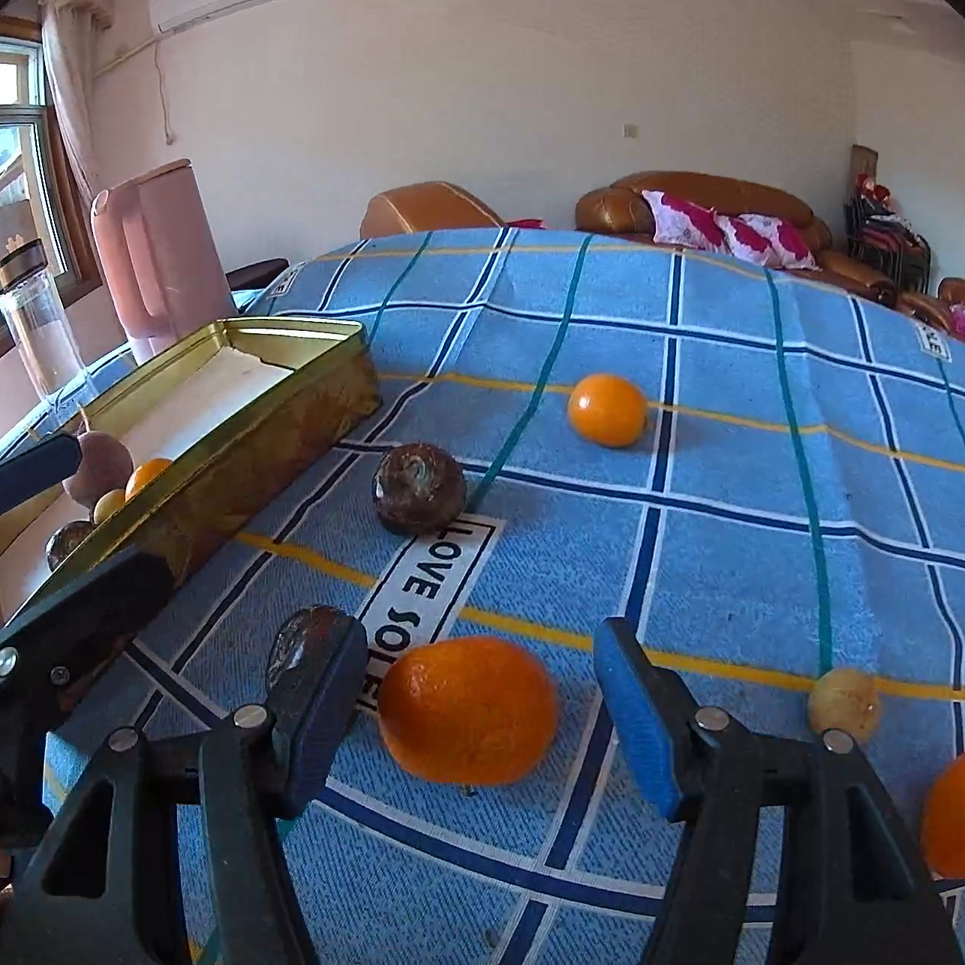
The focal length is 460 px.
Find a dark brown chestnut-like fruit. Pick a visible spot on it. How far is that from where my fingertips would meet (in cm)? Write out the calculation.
Where the fingertips would meet: pixel (481, 633), depth ≈ 12.9 cm
Dark brown chestnut-like fruit: pixel (419, 488), depth ≈ 18.3 cm
Ahead = object depth − fingertip depth = 18.3 − 12.9 = 5.4 cm
Right of the fingertips ≈ -2.4 cm
Down from the fingertips ≈ -4.3 cm
Straight-line distance = √(ahead² + right² + down²) = √(5.4² + (-2.4)² + (-4.3)²) = 7.3 cm
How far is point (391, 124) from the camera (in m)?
1.702
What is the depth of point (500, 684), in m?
0.101
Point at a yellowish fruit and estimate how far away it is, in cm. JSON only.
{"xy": [845, 698], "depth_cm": 9.7}
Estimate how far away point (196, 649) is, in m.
0.155
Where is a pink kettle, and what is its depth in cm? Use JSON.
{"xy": [161, 265], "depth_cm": 32.9}
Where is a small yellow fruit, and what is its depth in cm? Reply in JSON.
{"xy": [111, 499], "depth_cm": 19.1}
